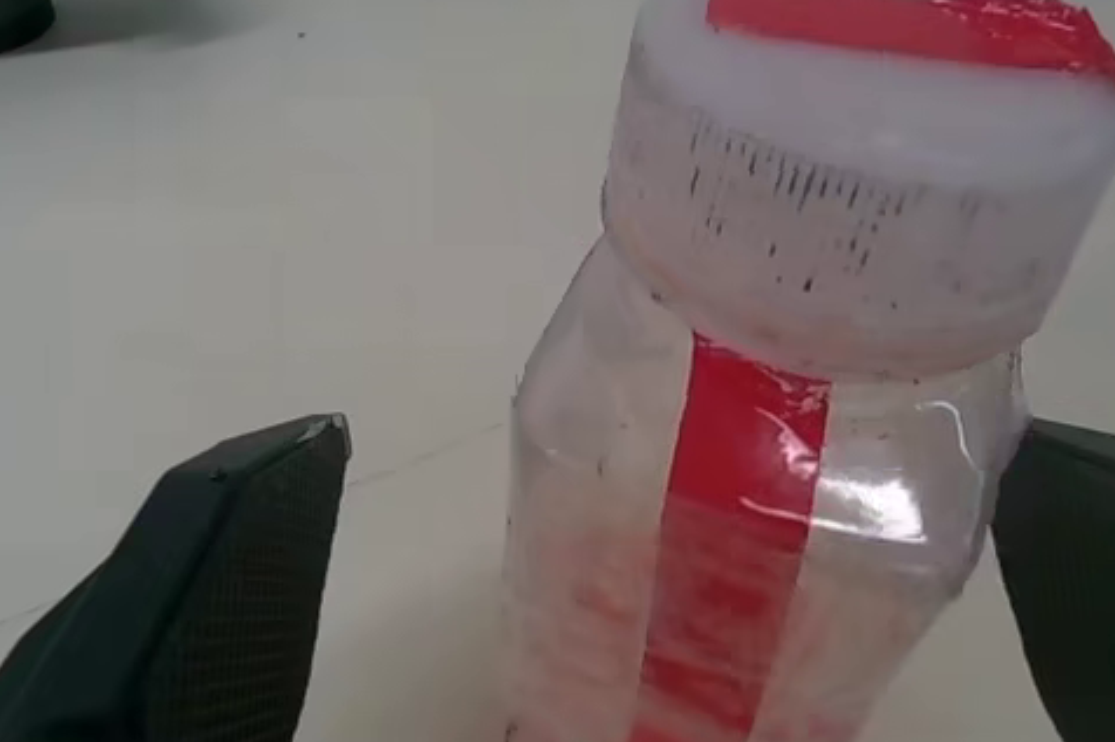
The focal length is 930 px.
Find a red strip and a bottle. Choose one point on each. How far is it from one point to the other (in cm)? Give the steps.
Red strip: at (741, 488), depth ~ 7.6 cm
Bottle: at (774, 410), depth ~ 7.8 cm
Gap across the image ~ 0.7 cm
Depth gap = 7.8 - 7.6 = 0.2 cm
Distance = sqrt(gap across the image**2 + depth gap**2) = sqrt(0.7**2 + 0.2**2) = 0.7 cm
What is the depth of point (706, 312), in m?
0.077
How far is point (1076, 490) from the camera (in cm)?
8.2
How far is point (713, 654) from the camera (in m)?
0.088
